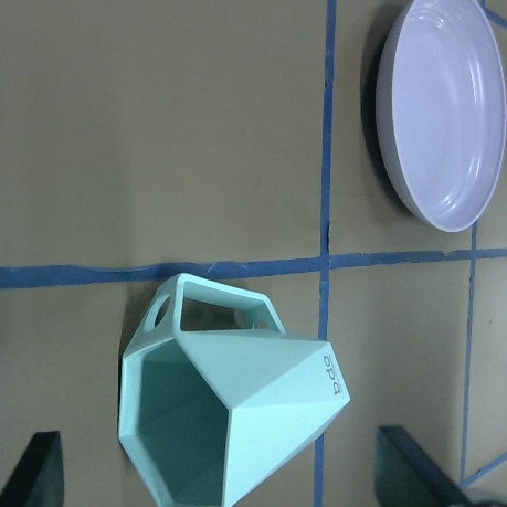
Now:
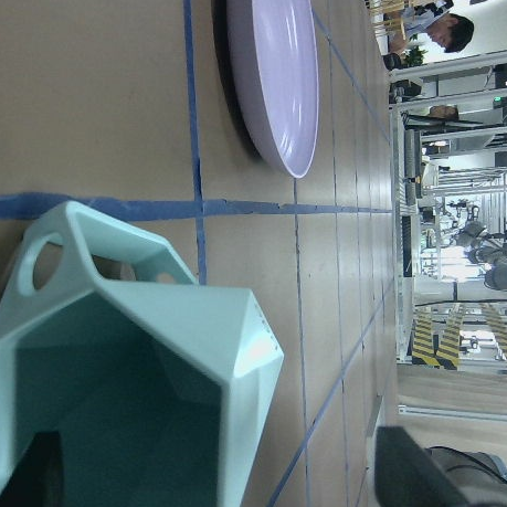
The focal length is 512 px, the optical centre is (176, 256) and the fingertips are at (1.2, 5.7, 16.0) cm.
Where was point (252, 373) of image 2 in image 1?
[282, 409]
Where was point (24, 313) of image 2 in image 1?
[142, 342]
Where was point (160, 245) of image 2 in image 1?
[259, 301]
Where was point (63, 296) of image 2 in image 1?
[160, 337]
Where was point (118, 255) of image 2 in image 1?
[229, 305]
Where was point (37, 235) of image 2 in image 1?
[162, 293]
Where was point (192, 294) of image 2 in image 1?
[251, 345]
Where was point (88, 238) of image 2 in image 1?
[200, 294]
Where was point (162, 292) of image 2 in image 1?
[229, 342]
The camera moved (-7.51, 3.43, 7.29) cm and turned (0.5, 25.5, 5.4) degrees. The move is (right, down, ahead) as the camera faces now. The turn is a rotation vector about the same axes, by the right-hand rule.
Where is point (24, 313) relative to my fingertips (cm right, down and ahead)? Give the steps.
In image 1: (142, 342)
Lens distortion: small
With the camera's turn undone = (142, 342) rotated by (-0.5, -25.5, -5.4) degrees = (-101, 374)
Shift in x = -101 − 24 = -125 px
Pixels from centre = -101 − 176 = -277 px
Depth = (focal length × move right − pixels from centre × move ahead) ÷ shift = (512 × (-7.51) − (-277) × 7.29) ÷ (-125) = (-3845.12 − (-2019.33)) ÷ (-125) = -1825.79 ÷ (-125) = 14.6 cm
Right of the camera = (x − centre x) × depth ÷ focal length = (24 − 176) × 14.6 ÷ 512 = -4.3 cm
Down from the camera = (y − centre y) × depth ÷ focal length = (313 − 256) × 14.6 ÷ 512 = 1.6 cm
From the fingertips = (right, down, depth) − fingertips = (-4.3, 1.6, 14.6) − (1.2, 5.7, 16.0) = (-5.5, -4.1, -1.4) cm
If I closed now, would that point be between the fingertips? no
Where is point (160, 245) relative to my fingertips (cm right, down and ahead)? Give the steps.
In image 1: (259, 301)
Lens distortion: small
With the camera's turn undone = (259, 301) rotated by (-0.5, -25.5, -5.4) degrees = (31, 310)
Shift in x = 31 − 160 = -129 px
Pixels from centre = 31 − 176 = -145 px
Depth = (focal length × move right − pixels from centre × move ahead) ÷ shift = (512 × (-7.51) − (-145) × 7.29) ÷ (-129) = (-3845.12 − (-1057.05)) ÷ (-129) = -2788.07 ÷ (-129) = 21.6 cm
Right of the camera = (x − centre x) × depth ÷ focal length = (160 − 176) × 21.6 ÷ 512 = -0.7 cm
Down from the camera = (y − centre y) × depth ÷ focal length = (245 − 256) × 21.6 ÷ 512 = -0.5 cm
From the fingertips = (right, down, depth) − fingertips = (-0.7, -0.5, 21.6) − (1.2, 5.7, 16.0) = (-1.9, -6.2, 5.6) cm
If I closed now, would that point be between the fingertips? no
